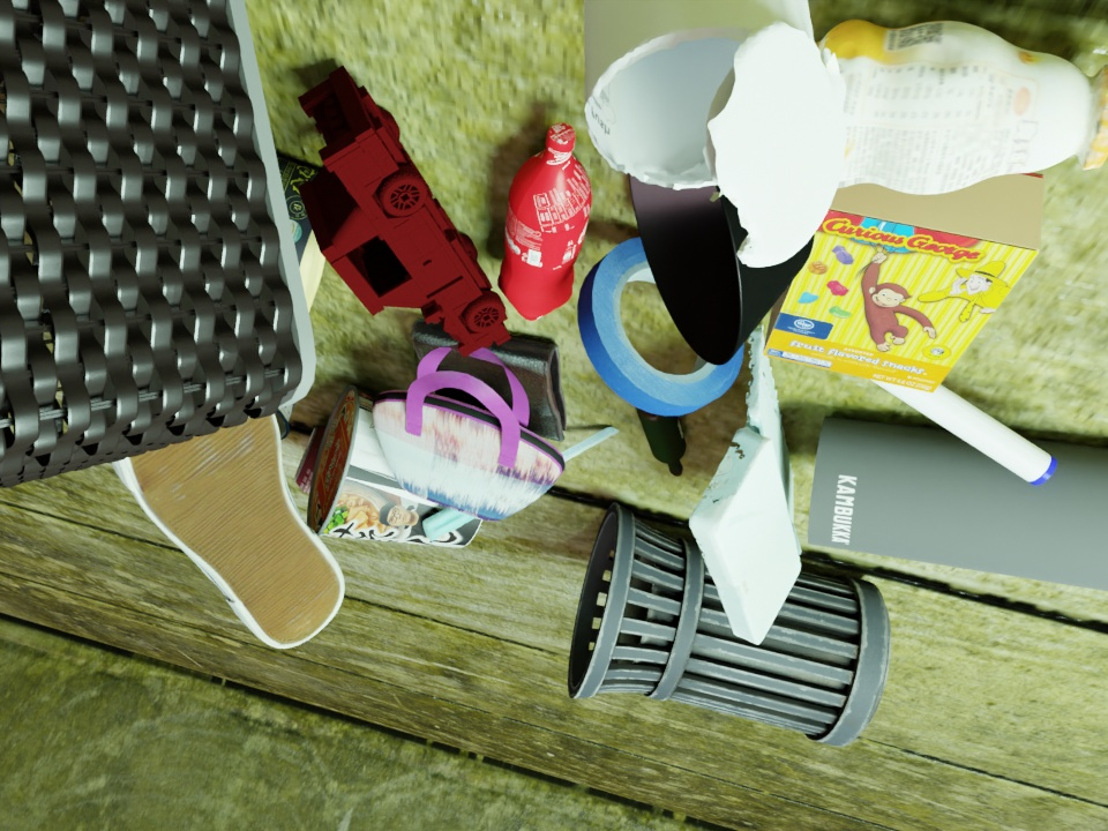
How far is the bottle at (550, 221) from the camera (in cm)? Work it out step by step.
Edge pixels: (560, 123), (532, 320)
True span ~ 10.3 cm
Apparent span = sqrt((560 - 532)**2 + (320 - 123)**2) = 199 px
Focal length ~ 1060 px
Distance = focal length * true span / apparent span = 1060 * 10.3 / 199 = 54.9 cm
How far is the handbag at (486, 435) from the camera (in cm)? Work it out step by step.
Edge pixels: (425, 354), (517, 513)
True span ~ 12.3 cm
Apparent span = sqrt((517 - 425)**2 + (513 - 354)**2) = 184 px
Distance = focal length * true span / apparent span = 1060 * 12.3 / 184 = 70.9 cm
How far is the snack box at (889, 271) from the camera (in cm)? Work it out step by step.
Edge pixels: (769, 352), (1041, 177)
True span ~ 15.5 cm
Apparent span = sqrt((1041 - 769)**2 + (352 - 177)**2) = 323 px
Distance = focal length * true span / apparent span = 1060 * 15.5 / 323 = 50.9 cm
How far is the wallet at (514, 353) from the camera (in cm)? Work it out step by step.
Edge pixels: (412, 325), (566, 419)
True span ~ 12.6 cm
Apparent span = sqrt((566 - 412)**2 + (419 - 325)**2) = 180 px
Distance = focal length * true span / apparent span = 1060 * 12.6 / 180 = 74.2 cm
